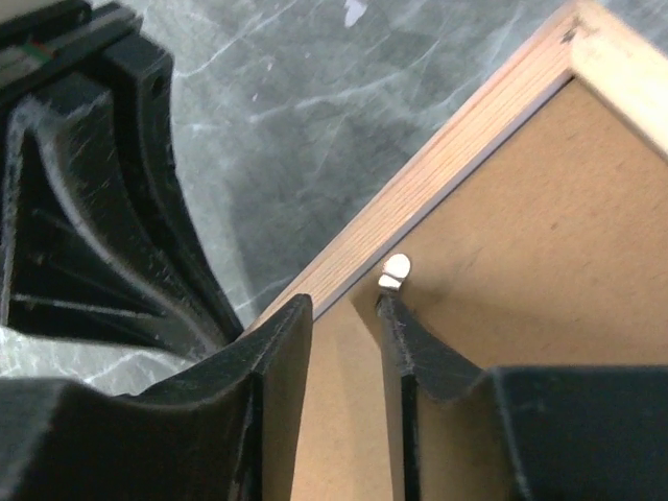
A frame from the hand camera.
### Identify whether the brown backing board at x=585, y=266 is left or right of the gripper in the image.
right

